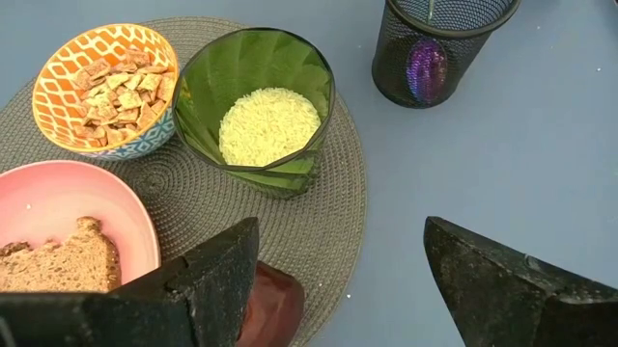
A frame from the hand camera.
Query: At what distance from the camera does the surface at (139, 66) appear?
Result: ~27.9 centimeters.
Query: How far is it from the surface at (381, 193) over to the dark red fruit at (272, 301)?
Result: ~13.2 centimeters.
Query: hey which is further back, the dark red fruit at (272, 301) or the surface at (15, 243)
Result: The surface at (15, 243).
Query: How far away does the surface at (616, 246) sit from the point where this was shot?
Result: ~23.6 centimeters.
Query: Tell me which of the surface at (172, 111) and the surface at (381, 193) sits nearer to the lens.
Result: The surface at (172, 111).
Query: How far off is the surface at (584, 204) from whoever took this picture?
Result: ~24.7 centimeters.
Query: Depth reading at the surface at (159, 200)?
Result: ~26.7 centimeters.
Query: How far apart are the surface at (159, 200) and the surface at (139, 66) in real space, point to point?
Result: ~12.3 centimeters.
